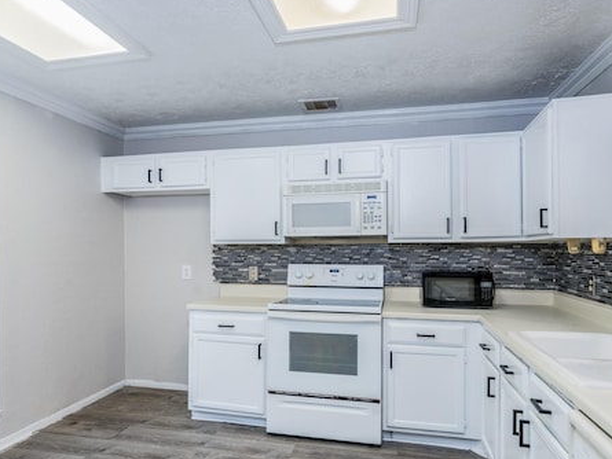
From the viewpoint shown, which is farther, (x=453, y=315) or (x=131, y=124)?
(x=131, y=124)

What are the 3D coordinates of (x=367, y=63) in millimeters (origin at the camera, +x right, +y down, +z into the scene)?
(348, -934, 2457)

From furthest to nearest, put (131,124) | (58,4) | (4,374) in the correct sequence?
(131,124) → (4,374) → (58,4)

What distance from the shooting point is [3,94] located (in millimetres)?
2606

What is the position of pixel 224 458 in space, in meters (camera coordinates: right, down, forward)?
(-0.49, 1.37, 2.44)

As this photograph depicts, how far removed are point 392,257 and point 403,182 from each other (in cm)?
60

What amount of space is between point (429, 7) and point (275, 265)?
2142 mm

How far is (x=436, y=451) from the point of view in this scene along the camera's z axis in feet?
8.39

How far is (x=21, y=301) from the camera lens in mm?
2666

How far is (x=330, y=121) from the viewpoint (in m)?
3.41

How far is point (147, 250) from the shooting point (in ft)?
12.2

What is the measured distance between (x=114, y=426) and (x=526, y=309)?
9.55 feet

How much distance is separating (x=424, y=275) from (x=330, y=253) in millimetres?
739

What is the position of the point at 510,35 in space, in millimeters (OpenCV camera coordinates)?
(1016, -962, 2182)

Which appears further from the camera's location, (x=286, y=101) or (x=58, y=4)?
(x=286, y=101)

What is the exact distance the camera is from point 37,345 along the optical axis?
2.78 meters

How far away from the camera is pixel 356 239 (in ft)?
10.6

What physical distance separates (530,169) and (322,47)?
1459 mm

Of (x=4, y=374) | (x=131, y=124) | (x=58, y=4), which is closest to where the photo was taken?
(x=58, y=4)

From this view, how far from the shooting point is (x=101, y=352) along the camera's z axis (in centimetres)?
339

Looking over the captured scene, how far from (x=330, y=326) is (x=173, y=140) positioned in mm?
2159

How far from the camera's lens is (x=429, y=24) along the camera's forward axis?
2.06 m

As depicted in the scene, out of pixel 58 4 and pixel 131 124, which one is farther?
pixel 131 124
